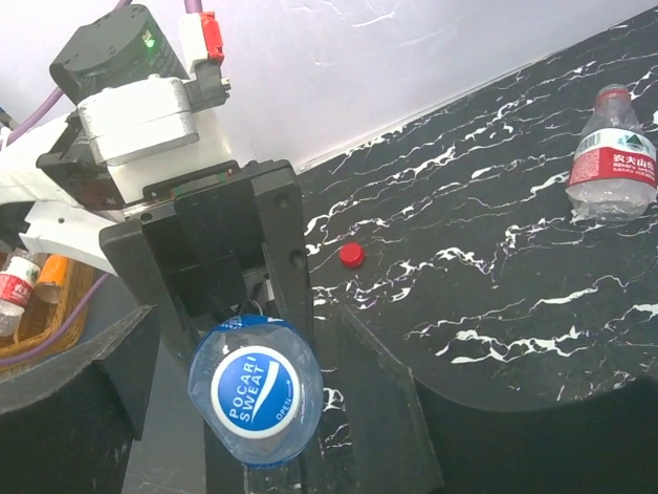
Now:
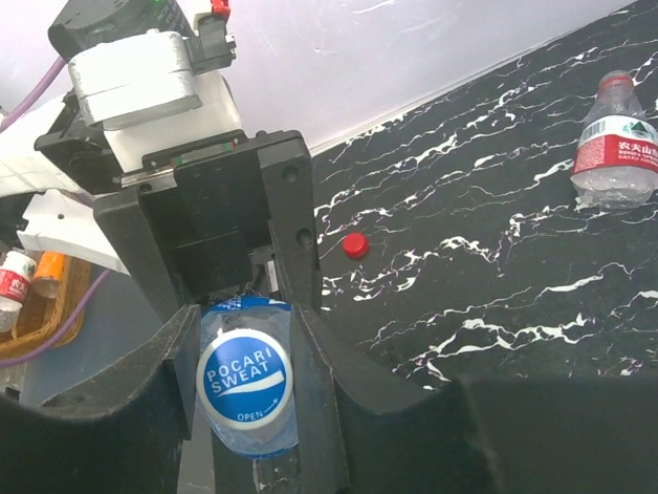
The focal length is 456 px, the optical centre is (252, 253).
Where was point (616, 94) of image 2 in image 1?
[613, 108]
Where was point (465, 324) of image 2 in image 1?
[458, 335]
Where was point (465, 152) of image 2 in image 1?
[463, 164]
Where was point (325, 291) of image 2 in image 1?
[320, 300]
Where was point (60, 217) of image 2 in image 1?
[60, 221]
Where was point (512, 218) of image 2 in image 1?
[508, 230]
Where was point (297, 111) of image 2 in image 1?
[298, 122]
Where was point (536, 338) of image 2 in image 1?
[529, 350]
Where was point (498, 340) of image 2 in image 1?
[491, 352]
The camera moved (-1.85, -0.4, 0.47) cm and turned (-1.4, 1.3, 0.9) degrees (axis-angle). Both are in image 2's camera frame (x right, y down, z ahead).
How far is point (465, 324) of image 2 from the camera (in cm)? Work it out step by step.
In image 1: (458, 335)
Lens distortion: small
Without the rotation = (458, 335) rotated by (1.4, -1.3, -0.9) degrees = (446, 320)
Parallax in x = 446 − 465 = -19 px
Pixels from centre = 446 − 252 = 194 px
Depth = (focal length × move right − pixels from centre × move ahead) / parallax = (456 × (-1.85) − 194 × 0.47) / (-19) = (-843.6 − 91.18) / (-19) = -934.78 / (-19) = 49.2 cm
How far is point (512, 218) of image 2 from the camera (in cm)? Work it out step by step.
In image 1: (508, 230)
Lens distortion: small
Without the rotation = (508, 230) rotated by (1.4, -1.3, -0.9) degrees = (494, 215)
Parallax in x = 494 − 512 = -18 px
Pixels from centre = 494 − 252 = 242 px
Depth = (focal length × move right − pixels from centre × move ahead) / parallax = (456 × (-1.85) − 242 × 0.47) / (-18) = (-843.6 − 113.74) / (-18) = -957.34 / (-18) = 53.2 cm
